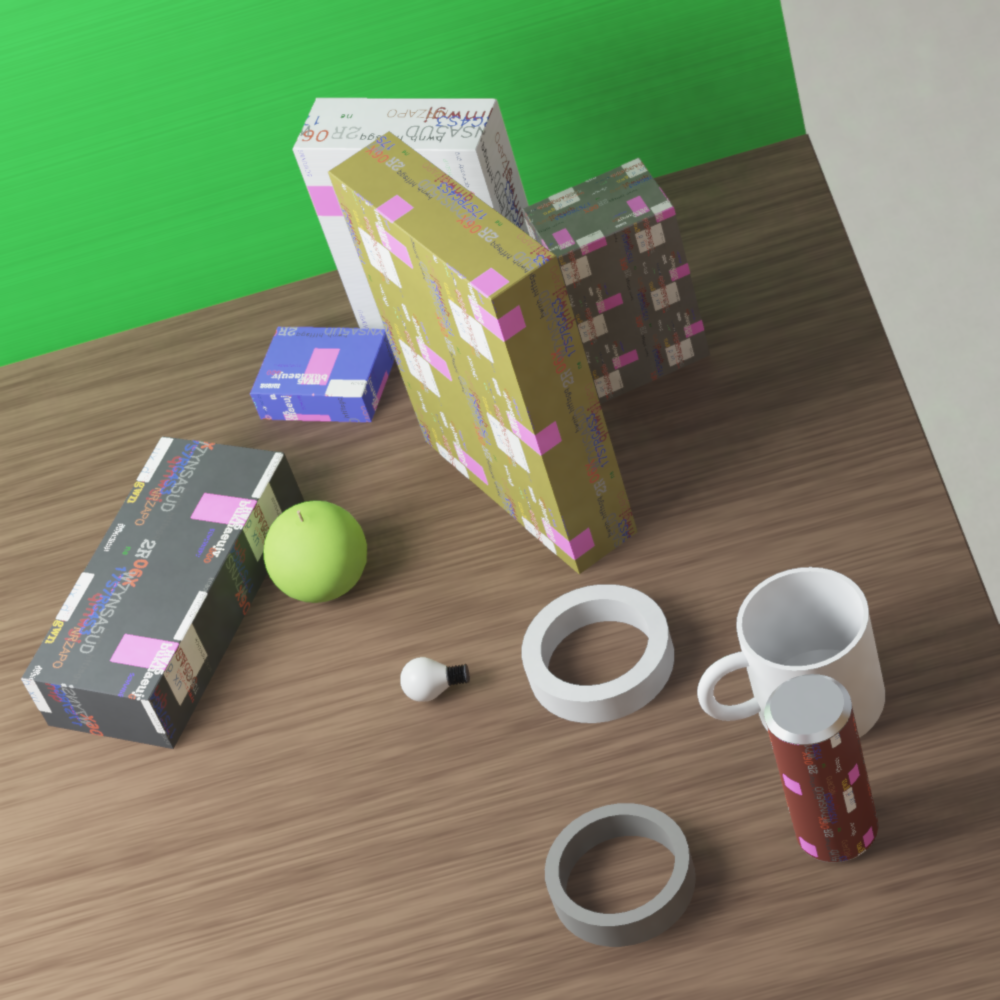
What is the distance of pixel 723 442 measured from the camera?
79.09 inches

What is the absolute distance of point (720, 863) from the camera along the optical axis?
5.781ft

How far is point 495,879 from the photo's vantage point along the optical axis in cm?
179.4

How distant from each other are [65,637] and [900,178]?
5.623ft

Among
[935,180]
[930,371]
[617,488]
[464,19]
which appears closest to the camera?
[617,488]

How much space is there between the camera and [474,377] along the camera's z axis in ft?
6.18

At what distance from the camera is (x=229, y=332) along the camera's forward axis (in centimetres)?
221.6

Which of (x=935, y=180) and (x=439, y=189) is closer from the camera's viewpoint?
(x=439, y=189)

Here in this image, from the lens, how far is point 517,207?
2.06 m

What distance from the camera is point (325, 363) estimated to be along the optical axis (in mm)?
2120

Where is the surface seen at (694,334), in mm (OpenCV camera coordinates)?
(145, -124, 2051)

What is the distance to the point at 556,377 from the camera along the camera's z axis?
6.012 feet

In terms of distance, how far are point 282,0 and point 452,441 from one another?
403 millimetres

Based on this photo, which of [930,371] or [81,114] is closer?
[81,114]

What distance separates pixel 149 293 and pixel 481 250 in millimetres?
632

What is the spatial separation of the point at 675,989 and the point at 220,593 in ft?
1.53

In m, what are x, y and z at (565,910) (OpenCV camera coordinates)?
(0.041, 0.259, 1.736)
